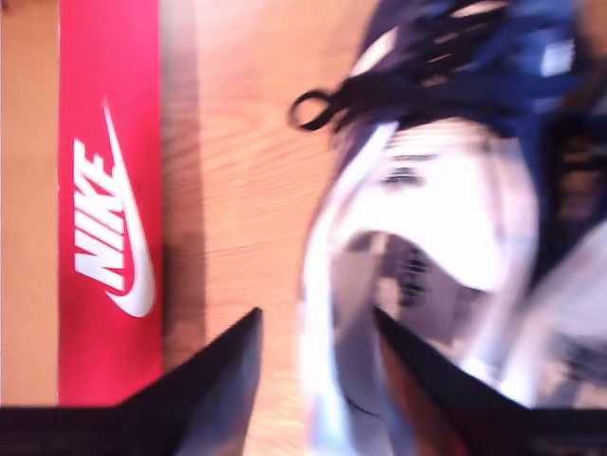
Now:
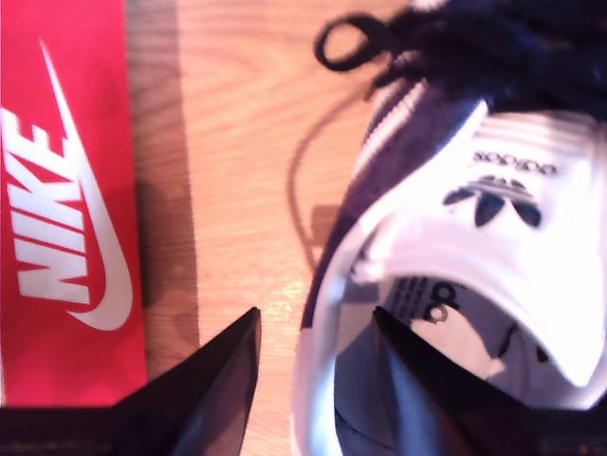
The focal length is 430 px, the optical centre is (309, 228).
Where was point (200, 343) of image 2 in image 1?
[207, 337]
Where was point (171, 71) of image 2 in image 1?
[192, 125]
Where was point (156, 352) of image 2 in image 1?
[171, 346]
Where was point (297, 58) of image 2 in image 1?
[285, 112]
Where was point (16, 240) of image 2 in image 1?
[76, 231]
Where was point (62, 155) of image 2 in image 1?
[111, 177]
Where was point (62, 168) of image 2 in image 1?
[110, 186]
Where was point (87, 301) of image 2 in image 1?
[121, 288]
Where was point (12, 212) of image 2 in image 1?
[75, 210]
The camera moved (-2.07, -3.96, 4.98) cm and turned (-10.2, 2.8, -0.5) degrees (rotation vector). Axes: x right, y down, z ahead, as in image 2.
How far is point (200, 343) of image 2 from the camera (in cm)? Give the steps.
Same point in image 1: (207, 337)
Lens distortion: small
Without the rotation = (207, 337) rotated by (10.2, -2.8, 0.5) degrees = (187, 258)
Disparity in y = 258 − 343 = -85 px
Pixels from centre = 258 − 228 = 30 px
Depth = (focal length × move down − pixels from centre × move ahead) ÷ disparity = (430 × (-3.96) − 30 × 4.98) ÷ (-85) = (-1702.8 − 149.4) ÷ (-85) = -1852.2 ÷ (-85) = 21.8 cm
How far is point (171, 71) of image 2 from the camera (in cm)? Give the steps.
Same point in image 1: (192, 125)
Lens distortion: small
Without the rotation = (192, 125) rotated by (10.2, -2.8, 0.5) degrees = (162, 36)
Disparity in y = 36 − 71 = -35 px
Pixels from centre = 36 − 228 = -192 px
Depth = (focal length × move down − pixels from centre × move ahead) ÷ disparity = (430 × (-3.96) − (-192) × 4.98) ÷ (-35) = (-1702.8 − (-956.16)) ÷ (-35) = -746.64 ÷ (-35) = 21.3 cm
